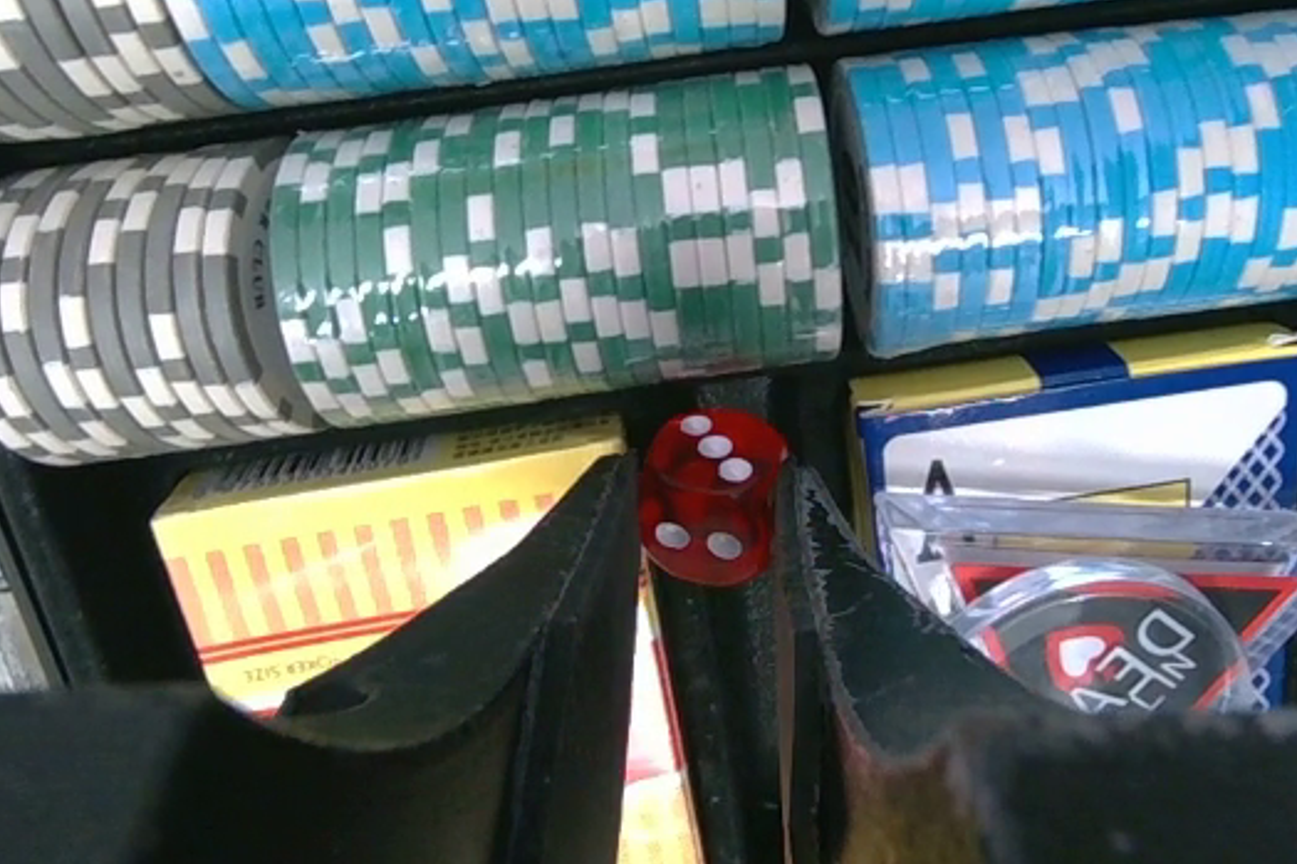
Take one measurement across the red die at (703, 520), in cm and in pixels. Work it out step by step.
Physical size ~ 2.4 cm
Edge pixels: (694, 580), (722, 412)
Size in pixels = sqrt((722 - 694)**2 + (580 - 412)**2) = 170 px
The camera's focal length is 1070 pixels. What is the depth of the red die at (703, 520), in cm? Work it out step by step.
Distance from the camera = focal length * physical size / size in pixels = 1070 * 2.4 / 170 = 15.1 cm
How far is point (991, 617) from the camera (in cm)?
14.5
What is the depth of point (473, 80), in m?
0.13
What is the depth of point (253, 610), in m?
0.15
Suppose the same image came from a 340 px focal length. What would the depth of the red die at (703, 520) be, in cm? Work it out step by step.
Distance from the camera = focal length * physical size / size in pixels = 340 * 2.4 / 170 = 4.8 cm
